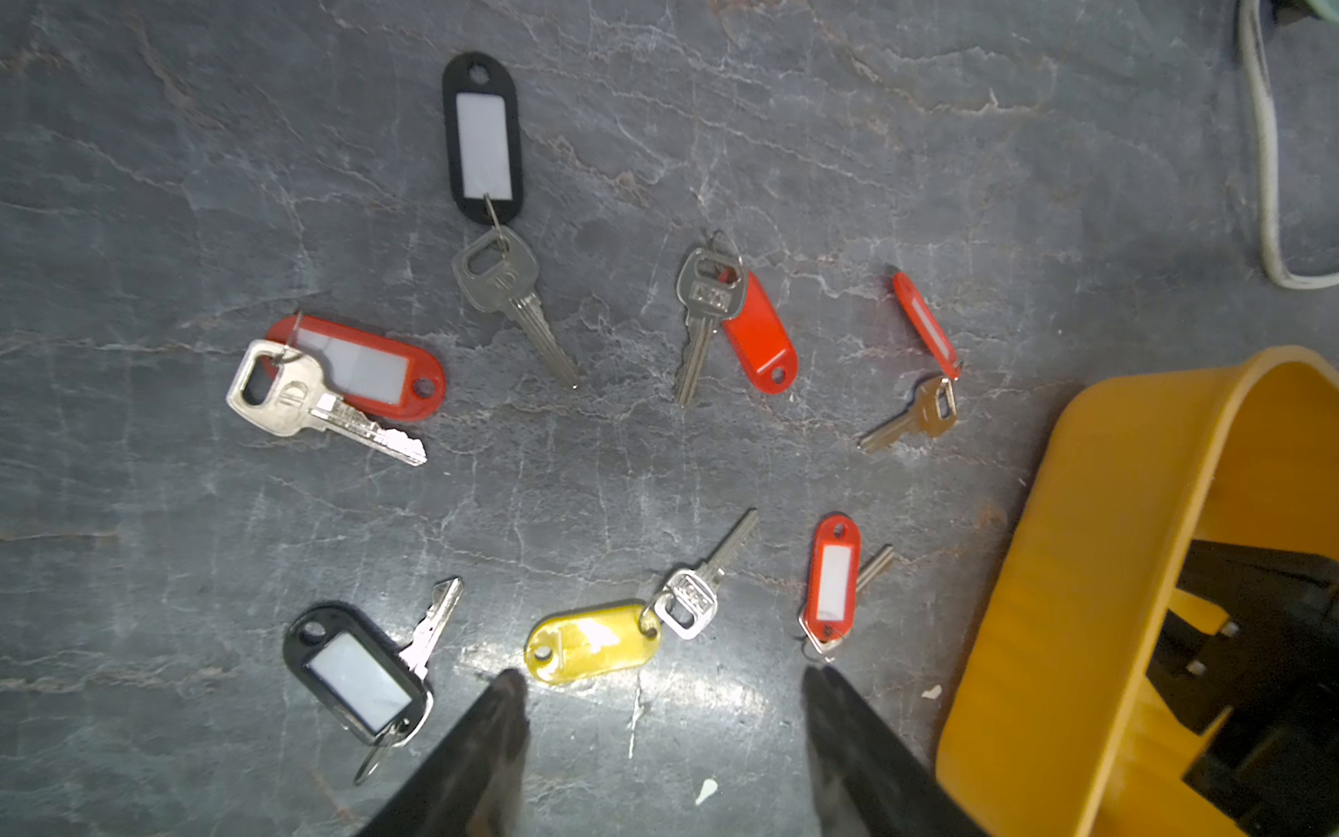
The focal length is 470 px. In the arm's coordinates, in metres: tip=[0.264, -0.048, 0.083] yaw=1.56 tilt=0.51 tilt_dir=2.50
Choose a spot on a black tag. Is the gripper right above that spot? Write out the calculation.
Black tag: at (476, 77)
Going straight down, the gripper lands at: (597, 556)
Gap right in the picture ≈ -0.037 m
Gap up in the picture ≈ 0.149 m
Picture right, in the arm's axes = (cos(yaw), sin(yaw)) = (cos(1.56), sin(1.56)) = (0.011, 1.000)
Picture up, in the arm's axes = (-sin(yaw), cos(yaw)) = (-1.000, 0.011)
Move = gap right × picture right + gap up × picture up = -0.037 × (0.011, 1.000) + 0.149 × (-1.000, 0.011) = (-0.149, -0.035) m
Target = tip + move = (0.264, -0.048) + (-0.149, -0.035) = (0.115, -0.083) m
Length of the move = √((-0.149)² + (-0.035)²) = 0.153 m
Lined up (within 0.02 m)? 0.153 ≥ 0.02, so no
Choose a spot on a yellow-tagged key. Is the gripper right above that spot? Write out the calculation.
Yellow-tagged key: at (588, 643)
Going straight down, the gripper lands at: (597, 556)
Gap right in the picture ≈ -0.004 m
Gap up in the picture ≈ -0.029 m
Picture right, in the arm's axes = (cos(yaw), sin(yaw)) = (cos(1.56), sin(1.56)) = (0.011, 1.000)
Picture up, in the arm's axes = (-sin(yaw), cos(yaw)) = (-1.000, 0.011)
Move = gap right × picture right + gap up × picture up = -0.004 × (0.011, 1.000) + (-0.029) × (-1.000, 0.011) = (0.029, -0.004) m
Target = tip + move = (0.264, -0.048) + (0.029, -0.004) = (0.293, -0.052) m
Length of the move = √(0.029² + (-0.004)²) = 0.029 m
Lined up (within 0.02 m)? 0.029 ≥ 0.02, so no
